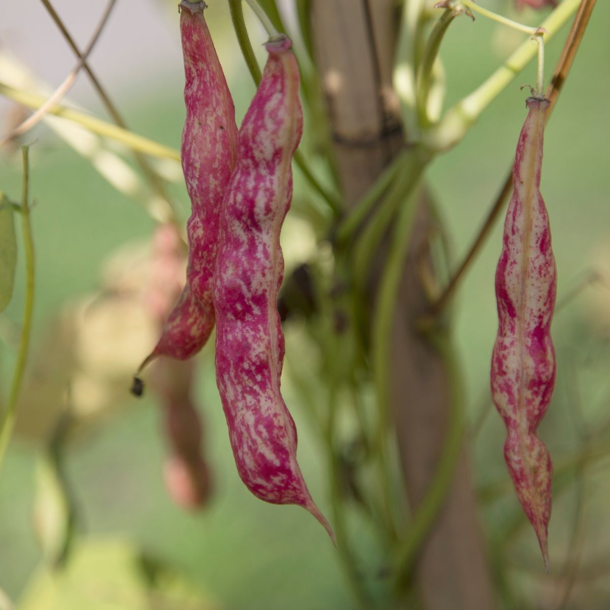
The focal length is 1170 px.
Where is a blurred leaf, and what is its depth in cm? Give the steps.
Pixel: (52, 510)
Edge pixels: (47, 453), (55, 565)
Size in the image = sqrt((55 - 47)^2 + (565 - 453)^2) = 112 px
True size ≈ 4.7 cm
Distance from the camera = focal length * true size / size in the image = 1170 * 4.7 / 112 = 49.1 cm
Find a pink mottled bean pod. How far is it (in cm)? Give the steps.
Pixel: (261, 288)
Edge pixels: (257, 493), (268, 43)
Size in the image = sqrt((268 - 257)^2 + (493 - 43)^2) = 450 px
True size ≈ 11.8 cm
Distance from the camera = focal length * true size / size in the image = 1170 * 11.8 / 450 = 30.7 cm
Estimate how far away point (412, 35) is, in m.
0.382
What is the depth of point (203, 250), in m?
0.325
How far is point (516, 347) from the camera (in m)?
0.317
